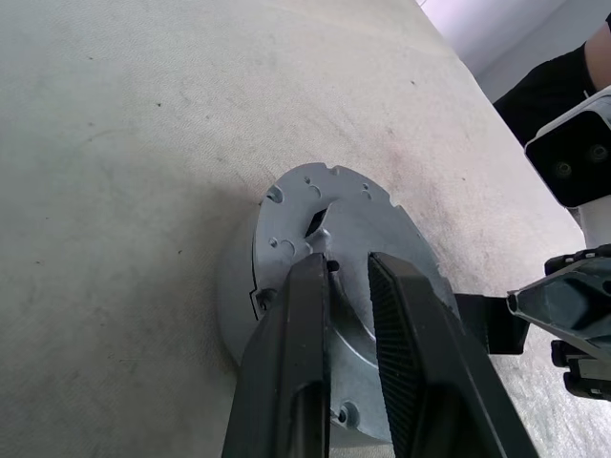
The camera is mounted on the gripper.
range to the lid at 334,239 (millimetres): 113
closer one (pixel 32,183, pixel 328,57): pixel 32,183
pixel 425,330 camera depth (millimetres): 65
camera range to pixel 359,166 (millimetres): 218
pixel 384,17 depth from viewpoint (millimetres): 376
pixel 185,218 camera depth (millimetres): 137
